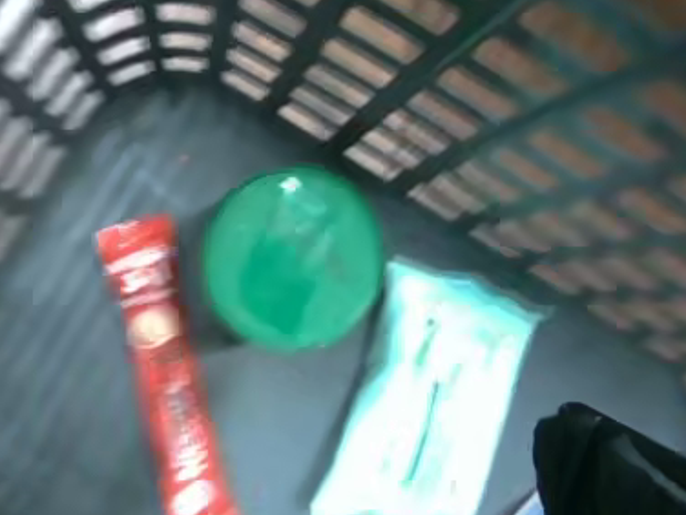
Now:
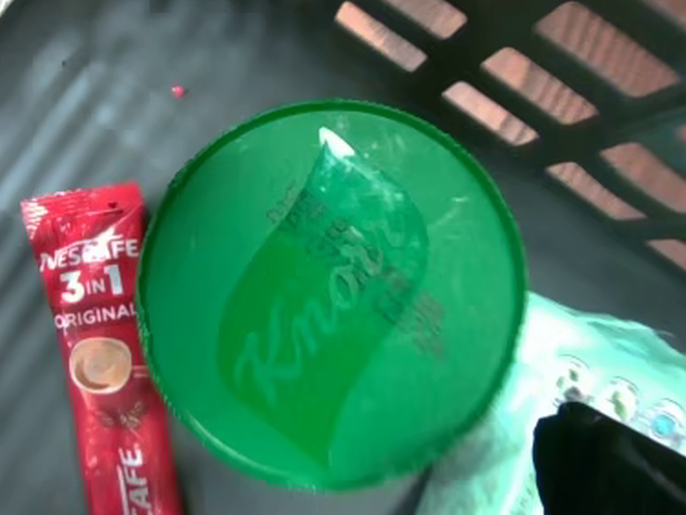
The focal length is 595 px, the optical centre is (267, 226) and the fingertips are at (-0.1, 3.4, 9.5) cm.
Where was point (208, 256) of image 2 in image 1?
[234, 243]
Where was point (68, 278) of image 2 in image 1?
[125, 277]
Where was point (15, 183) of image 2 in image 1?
[88, 221]
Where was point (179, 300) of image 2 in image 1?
[221, 265]
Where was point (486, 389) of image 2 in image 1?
[369, 305]
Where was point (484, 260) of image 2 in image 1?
[361, 238]
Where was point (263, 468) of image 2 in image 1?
[265, 341]
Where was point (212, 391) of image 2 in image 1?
[238, 309]
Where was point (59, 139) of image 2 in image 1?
[113, 192]
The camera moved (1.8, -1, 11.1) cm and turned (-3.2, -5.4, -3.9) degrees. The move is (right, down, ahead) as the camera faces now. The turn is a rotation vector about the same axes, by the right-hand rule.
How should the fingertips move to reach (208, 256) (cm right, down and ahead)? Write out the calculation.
Same point in image 1: (234, 243)
Lens distortion: small
Without the rotation = (234, 243) rotated by (3.2, 5.4, 3.9) degrees = (290, 209)
Parallax in x = 290 - 208 = 82 px
Pixels from centre = 290 - 267 = 23 px
Depth = (focal length * move right - pixels from centre * move ahead) / parallax = (595 * 1.8 - 23 * 11.1) / 82 = (1071 - 255.3) / 82 = 815.7 / 82 = 9.9 cm
Right of the camera = (x - centre x) * depth / focal length = (208 - 267) * 9.9 / 595 = -1.0 cm
Down from the camera = (y - centre y) * depth / focal length = (256 - 226) * 9.9 / 595 = 0.5 cm
From the fingertips = (right, down, depth) - fingertips = (-1.0, 0.5, 9.9) - (-0.1, 3.4, 9.5) = (-0.9, -2.9, 0.4) cm
Between the fingers? no
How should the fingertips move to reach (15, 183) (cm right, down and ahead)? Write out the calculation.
Same point in image 1: (88, 221)
Lens distortion: small
Without the rotation = (88, 221) rotated by (3.2, 5.4, 3.9) degrees = (149, 178)
Parallax in x = 149 - 15 = 134 px
Pixels from centre = 149 - 267 = -118 px
Depth = (focal length * move right - pixels from centre * move ahead) / parallax = (595 * 1.8 - (-118) * 11.1) / 134 = (1071 - (-1309.8)) / 134 = 2380.8 / 134 = 17.8 cm
Right of the camera = (x - centre x) * depth / focal length = (15 - 267) * 17.8 / 595 = -7.5 cm
Down from the camera = (y - centre y) * depth / focal length = (183 - 226) * 17.8 / 595 = -1.3 cm
From the fingertips = (right, down, depth) - fingertips = (-7.5, -1.3, 17.8) - (-0.1, 3.4, 9.5) = (-7.4, -4.7, 8.3) cm
Between the fingers? no
